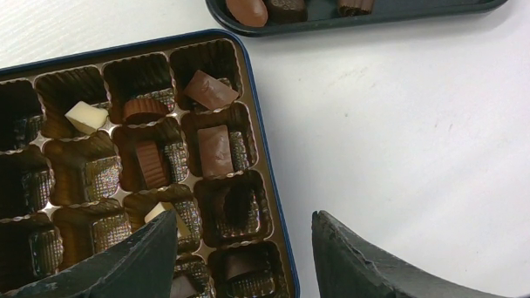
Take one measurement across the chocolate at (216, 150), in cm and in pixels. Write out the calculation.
Actual size ≈ 2.0 cm
Edge pixels: (199, 153), (229, 149)
Apparent size = √((229 - 199)² + (153 - 149)²) = 30 px
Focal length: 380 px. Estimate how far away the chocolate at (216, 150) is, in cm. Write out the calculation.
Distance from the camera = focal length · actual size / apparent size = 380 · 2.0 / 30 = 25.3 cm
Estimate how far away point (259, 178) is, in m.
0.227
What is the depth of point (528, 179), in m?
0.276
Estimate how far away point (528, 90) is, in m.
0.288
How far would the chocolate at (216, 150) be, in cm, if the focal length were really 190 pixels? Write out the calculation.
Distance from the camera = focal length · actual size / apparent size = 190 · 2.0 / 30 = 12.7 cm
